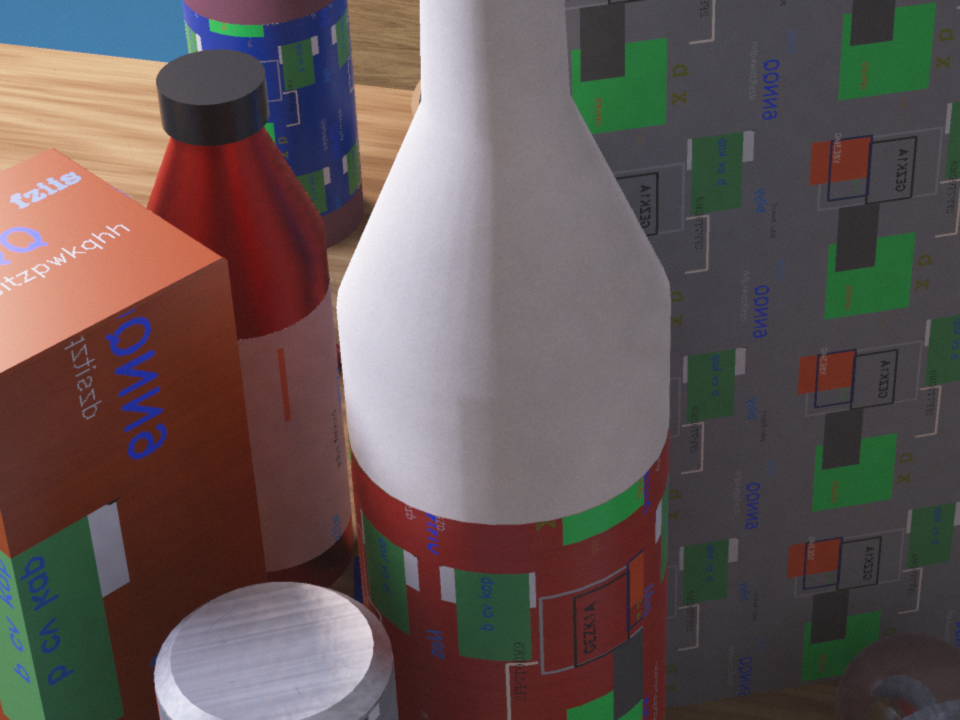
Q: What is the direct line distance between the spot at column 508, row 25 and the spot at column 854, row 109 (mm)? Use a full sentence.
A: A string stretched from the spot at column 508, row 25 to the spot at column 854, row 109 would measure 129 mm.
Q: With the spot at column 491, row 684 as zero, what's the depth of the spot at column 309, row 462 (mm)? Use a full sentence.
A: Depth-wise, the spot at column 309, row 462 exceeds the spot at column 491, row 684 by 143 mm.
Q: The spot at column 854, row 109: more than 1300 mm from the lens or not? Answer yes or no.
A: No
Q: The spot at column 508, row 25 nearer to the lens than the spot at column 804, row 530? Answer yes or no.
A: Yes
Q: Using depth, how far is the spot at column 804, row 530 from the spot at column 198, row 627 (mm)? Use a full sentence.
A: The spot at column 198, row 627 lies at a distance from the spot at column 804, row 530 of about 199 mm.
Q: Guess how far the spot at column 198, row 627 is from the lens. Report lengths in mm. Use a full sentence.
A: The camera sees the spot at column 198, row 627 at a depth of 523 mm.
